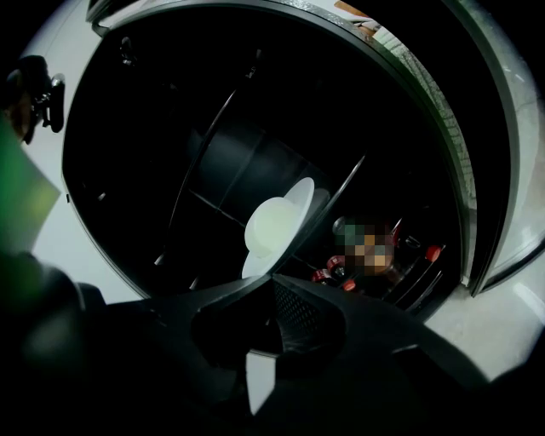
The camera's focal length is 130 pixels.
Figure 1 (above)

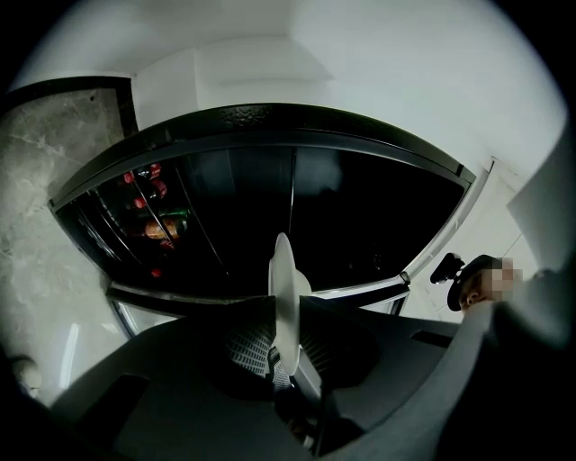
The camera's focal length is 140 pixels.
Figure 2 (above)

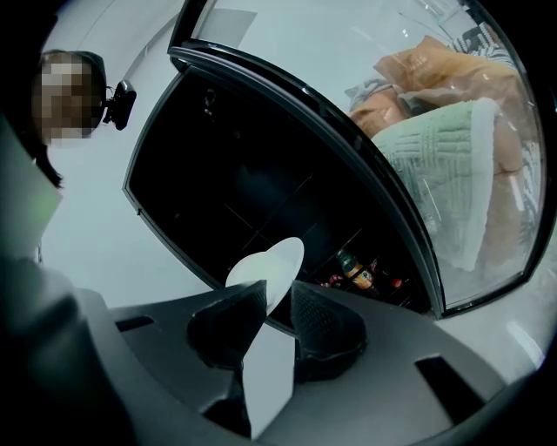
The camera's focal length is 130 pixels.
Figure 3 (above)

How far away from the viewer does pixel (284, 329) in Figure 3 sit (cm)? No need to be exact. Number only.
28
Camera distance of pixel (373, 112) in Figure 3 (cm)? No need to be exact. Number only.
33
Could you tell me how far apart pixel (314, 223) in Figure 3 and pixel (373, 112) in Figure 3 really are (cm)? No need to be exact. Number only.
47
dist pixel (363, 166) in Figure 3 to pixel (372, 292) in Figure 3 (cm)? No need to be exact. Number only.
45
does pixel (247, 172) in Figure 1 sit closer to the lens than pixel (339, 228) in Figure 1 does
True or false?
false
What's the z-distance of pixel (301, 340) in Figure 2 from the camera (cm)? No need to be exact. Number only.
9
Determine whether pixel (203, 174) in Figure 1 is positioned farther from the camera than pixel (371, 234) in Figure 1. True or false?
true
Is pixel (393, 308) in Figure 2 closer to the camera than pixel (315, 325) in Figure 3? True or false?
false
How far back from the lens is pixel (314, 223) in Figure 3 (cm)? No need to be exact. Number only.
50
